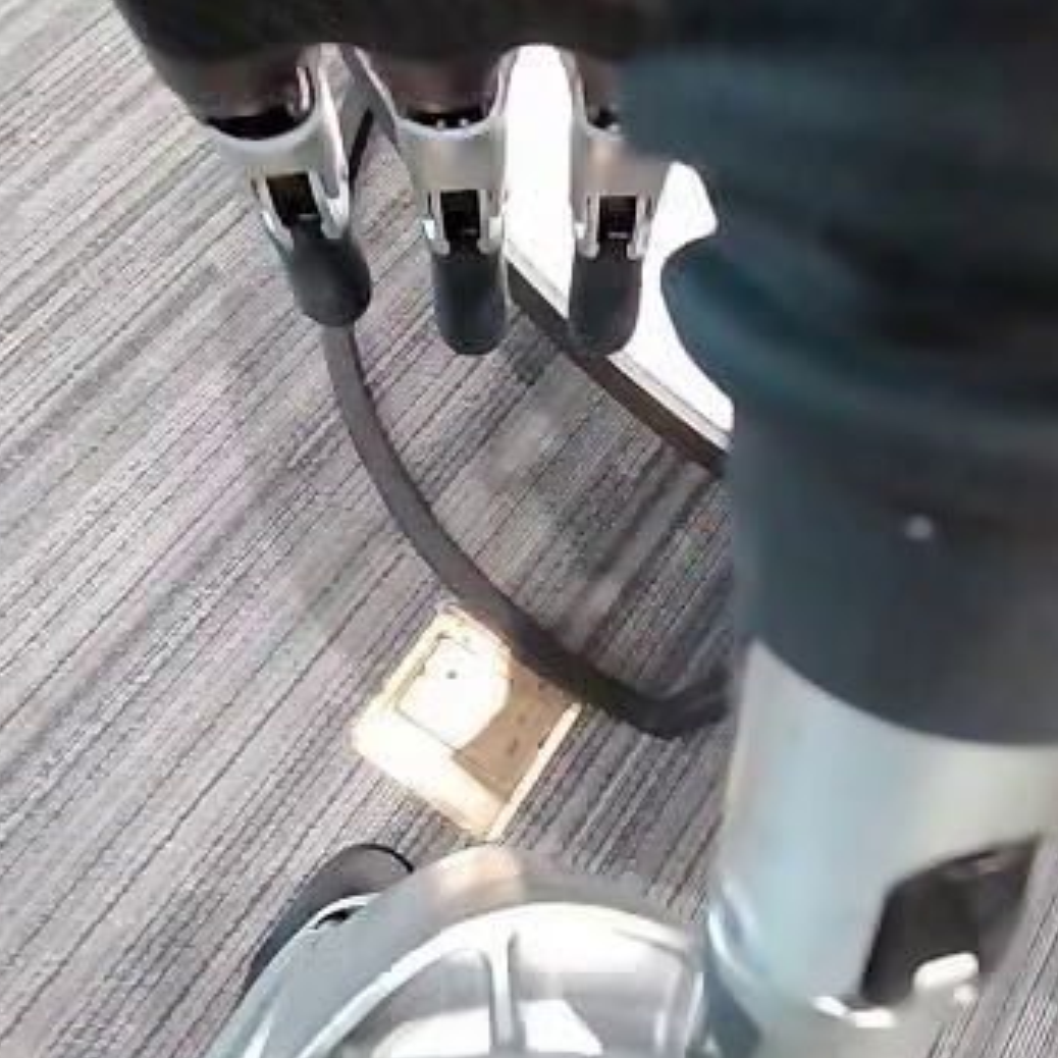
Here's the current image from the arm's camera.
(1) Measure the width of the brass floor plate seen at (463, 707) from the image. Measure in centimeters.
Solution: roughly 11.3cm
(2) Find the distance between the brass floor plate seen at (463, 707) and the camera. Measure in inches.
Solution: roughly 23.8in
